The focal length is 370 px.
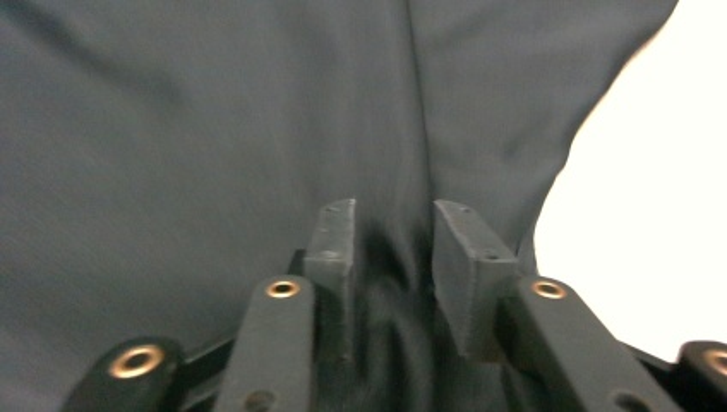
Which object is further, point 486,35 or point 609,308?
point 486,35

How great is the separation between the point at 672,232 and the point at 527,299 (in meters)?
0.120

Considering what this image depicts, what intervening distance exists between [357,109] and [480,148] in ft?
0.194

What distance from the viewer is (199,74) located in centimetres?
17.1

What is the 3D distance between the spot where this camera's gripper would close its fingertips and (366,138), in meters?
0.067

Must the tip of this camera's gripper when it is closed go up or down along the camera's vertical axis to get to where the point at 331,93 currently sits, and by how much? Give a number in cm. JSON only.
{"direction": "up", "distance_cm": 5.9}

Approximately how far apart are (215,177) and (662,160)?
0.635 feet

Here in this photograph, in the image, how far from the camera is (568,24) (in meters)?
0.188

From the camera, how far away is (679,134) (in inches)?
6.55

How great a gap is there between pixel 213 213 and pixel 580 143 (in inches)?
6.43

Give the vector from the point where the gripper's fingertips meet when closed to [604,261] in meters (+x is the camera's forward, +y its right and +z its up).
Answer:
(0.027, 0.082, -0.015)

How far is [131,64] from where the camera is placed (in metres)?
0.168

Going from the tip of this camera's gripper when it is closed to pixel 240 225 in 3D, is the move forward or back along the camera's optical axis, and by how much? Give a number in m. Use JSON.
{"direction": "forward", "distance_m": 0.040}

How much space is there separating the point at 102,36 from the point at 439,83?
0.158 m

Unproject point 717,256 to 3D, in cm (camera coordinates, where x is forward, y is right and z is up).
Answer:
(14.1, 13.5, -1.9)

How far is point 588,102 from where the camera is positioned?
178mm

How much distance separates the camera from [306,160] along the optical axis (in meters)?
0.165

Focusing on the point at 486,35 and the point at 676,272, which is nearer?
the point at 676,272

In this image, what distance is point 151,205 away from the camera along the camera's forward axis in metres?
0.151

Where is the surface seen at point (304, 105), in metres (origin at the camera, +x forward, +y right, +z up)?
(0.172, -0.027, 0.046)

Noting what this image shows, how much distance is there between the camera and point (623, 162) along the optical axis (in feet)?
0.522

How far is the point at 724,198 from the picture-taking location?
152mm

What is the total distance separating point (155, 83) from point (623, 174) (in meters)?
0.209

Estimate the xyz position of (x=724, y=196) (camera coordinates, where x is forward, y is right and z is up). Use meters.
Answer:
(0.153, 0.149, 0.004)
